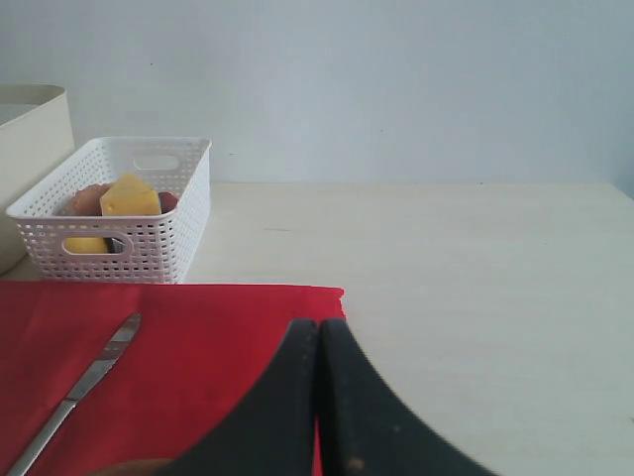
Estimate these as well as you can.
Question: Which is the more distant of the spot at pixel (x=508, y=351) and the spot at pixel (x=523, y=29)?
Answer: The spot at pixel (x=523, y=29)

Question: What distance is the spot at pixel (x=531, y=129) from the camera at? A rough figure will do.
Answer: 66cm

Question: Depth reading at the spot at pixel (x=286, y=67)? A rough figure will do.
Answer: 63cm

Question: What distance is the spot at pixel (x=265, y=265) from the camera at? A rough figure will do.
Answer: 52cm

